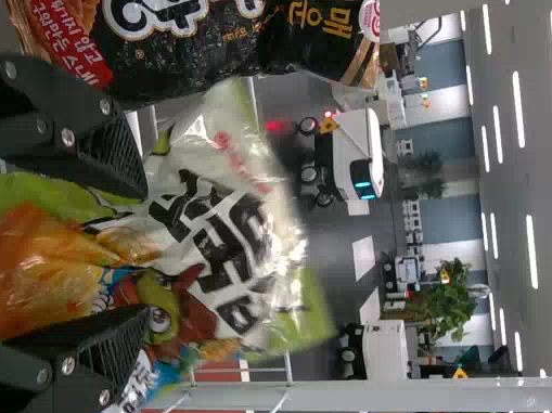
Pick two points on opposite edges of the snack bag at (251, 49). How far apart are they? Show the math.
True size ≈ 18.7 cm
Edges: (24, 49), (377, 49)
Size in pixels = 377 - 24 = 353 px
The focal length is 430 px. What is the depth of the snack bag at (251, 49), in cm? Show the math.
Depth = focal length * true size / size in pixels = 430 * 18.7 / 353 = 22.8 cm
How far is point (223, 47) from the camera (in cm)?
23.7
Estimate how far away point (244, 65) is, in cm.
25.3
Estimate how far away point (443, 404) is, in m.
0.26
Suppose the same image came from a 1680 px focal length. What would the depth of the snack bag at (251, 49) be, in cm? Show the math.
Depth = focal length * true size / size in pixels = 1680 * 18.7 / 353 = 89.0 cm
